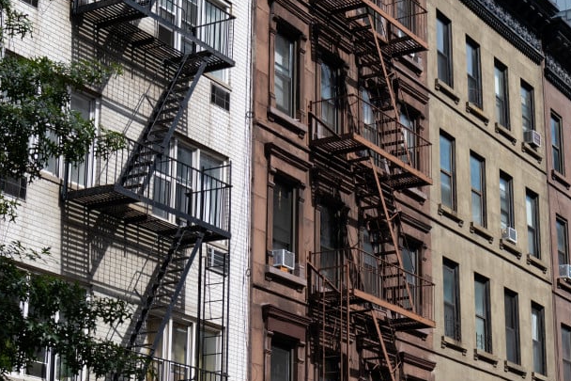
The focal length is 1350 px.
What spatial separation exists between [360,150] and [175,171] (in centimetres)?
713

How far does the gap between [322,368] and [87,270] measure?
799 centimetres

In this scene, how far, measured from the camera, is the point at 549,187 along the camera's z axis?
144 ft

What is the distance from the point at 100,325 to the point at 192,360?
9.54 ft

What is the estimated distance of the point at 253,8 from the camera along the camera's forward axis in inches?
1196

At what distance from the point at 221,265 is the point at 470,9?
16980 mm

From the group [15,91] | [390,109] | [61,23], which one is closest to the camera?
[15,91]

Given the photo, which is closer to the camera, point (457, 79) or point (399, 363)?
point (399, 363)

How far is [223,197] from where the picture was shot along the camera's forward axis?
91.0 feet

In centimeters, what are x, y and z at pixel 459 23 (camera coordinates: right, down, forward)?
(520, -496, 4028)

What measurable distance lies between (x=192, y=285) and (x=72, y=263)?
3.63 meters

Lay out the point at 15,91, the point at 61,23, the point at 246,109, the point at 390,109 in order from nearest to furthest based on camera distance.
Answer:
1. the point at 15,91
2. the point at 61,23
3. the point at 246,109
4. the point at 390,109

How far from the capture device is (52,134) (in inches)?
917

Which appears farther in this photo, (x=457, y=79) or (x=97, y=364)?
(x=457, y=79)

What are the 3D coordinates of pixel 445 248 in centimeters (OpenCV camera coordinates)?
(434, 158, 3660)

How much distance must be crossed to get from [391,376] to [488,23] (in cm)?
1493

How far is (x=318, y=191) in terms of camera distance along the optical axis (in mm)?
31404

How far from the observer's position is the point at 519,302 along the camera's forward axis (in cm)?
4018

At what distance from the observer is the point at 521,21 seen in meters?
44.3

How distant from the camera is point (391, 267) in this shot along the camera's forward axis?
110ft

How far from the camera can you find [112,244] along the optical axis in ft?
81.4

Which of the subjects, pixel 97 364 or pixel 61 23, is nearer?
pixel 97 364

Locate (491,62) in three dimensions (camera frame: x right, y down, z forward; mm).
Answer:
(6391, -3960, 41862)
